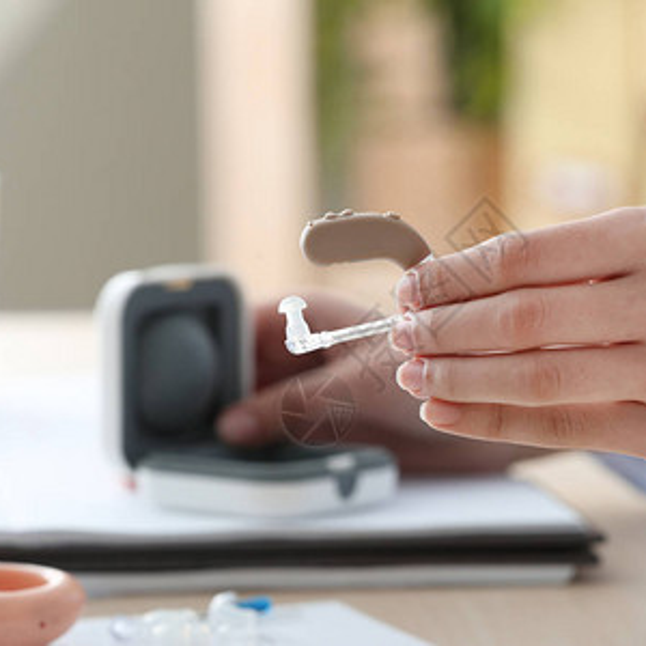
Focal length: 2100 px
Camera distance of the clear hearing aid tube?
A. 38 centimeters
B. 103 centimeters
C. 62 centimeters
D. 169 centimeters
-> C.
